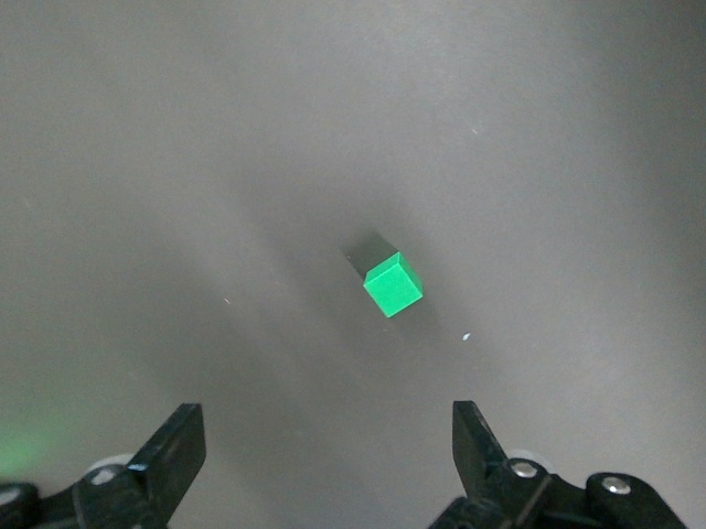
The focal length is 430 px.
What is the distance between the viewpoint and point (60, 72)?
36.3cm

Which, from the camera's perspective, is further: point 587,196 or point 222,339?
point 222,339

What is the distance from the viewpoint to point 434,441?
0.439 metres

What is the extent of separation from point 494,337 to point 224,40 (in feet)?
1.142

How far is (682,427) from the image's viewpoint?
0.406 m

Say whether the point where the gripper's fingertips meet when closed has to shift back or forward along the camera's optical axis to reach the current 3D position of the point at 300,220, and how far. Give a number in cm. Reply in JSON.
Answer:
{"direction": "forward", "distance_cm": 22.9}

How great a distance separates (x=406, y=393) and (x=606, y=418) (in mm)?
194

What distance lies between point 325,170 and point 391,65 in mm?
100

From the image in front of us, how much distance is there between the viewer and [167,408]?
46.1 cm

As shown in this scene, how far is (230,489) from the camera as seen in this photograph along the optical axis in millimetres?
475

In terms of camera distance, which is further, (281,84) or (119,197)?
(119,197)

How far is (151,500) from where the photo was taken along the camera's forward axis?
0.115 metres

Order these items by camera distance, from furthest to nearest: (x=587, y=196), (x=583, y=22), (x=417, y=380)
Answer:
1. (x=417, y=380)
2. (x=587, y=196)
3. (x=583, y=22)

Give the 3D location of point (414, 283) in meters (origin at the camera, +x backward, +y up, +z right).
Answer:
(-0.358, -0.012, 0.048)

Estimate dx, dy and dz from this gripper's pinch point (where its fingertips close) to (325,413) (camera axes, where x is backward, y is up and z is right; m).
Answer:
(-0.278, -0.088, -0.021)

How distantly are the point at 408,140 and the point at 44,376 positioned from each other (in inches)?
17.81

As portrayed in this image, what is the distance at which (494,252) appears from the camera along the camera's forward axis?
37.8 cm

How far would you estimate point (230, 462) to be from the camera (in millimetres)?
465

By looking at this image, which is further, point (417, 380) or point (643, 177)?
point (417, 380)

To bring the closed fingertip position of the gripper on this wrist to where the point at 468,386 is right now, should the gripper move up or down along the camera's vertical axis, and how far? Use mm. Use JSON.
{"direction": "down", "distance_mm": 52}

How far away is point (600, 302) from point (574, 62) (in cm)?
20.3

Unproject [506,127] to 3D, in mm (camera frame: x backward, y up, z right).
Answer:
(-349, 116, 123)

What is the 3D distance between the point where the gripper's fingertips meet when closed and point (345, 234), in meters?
0.246

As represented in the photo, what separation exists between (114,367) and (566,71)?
503mm

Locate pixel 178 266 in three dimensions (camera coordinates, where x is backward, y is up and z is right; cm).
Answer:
(-40.9, 0.3, -17.1)

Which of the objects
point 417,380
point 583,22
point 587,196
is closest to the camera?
point 583,22

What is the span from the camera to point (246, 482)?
0.470m
